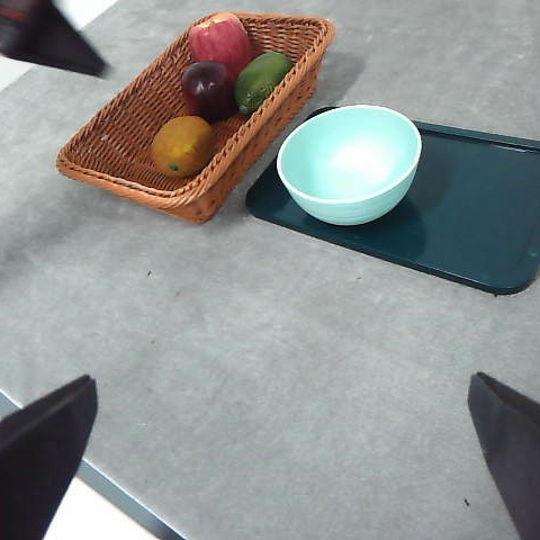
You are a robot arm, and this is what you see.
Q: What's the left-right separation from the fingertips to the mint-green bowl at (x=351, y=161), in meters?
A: right: 0.064 meters
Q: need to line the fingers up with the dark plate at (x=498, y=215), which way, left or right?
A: right
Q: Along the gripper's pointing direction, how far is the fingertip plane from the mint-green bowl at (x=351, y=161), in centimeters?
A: 37.2 centimeters
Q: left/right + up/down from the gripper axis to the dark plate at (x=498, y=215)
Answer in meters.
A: right: 0.176 meters; down: 0.037 meters
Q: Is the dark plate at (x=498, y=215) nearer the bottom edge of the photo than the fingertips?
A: no
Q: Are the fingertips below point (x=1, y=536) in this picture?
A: no
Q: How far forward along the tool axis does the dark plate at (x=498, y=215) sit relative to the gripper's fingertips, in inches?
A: 11.7 inches
